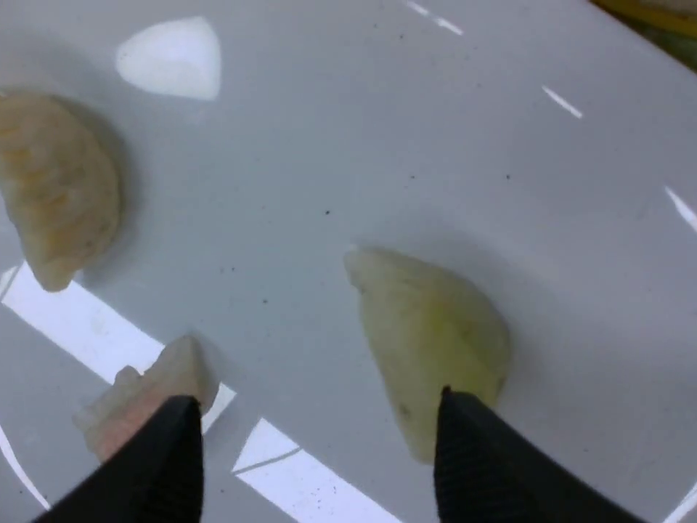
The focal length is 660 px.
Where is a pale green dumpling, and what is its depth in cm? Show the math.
Location: (436, 331)
Opposite edges: (377, 362), (501, 318)
Apparent span = sqrt((501 - 377)**2 + (362 - 318)**2) = 132 px
Actual span ~ 3.3 cm
Distance = focal length * actual span / apparent span = 660 * 3.3 / 132 = 16.5 cm
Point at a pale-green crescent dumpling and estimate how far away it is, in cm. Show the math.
Location: (46, 158)
Opposite edges: (14, 92), (93, 260)
Apparent span = sqrt((93 - 14)**2 + (260 - 92)**2) = 186 px
Actual span ~ 4.9 cm
Distance = focal length * actual span / apparent span = 660 * 4.9 / 186 = 17.4 cm
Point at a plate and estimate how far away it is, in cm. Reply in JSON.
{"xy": [475, 133], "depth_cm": 15.1}
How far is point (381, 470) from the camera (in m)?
0.186
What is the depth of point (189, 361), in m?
0.191
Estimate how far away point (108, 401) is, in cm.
20.2
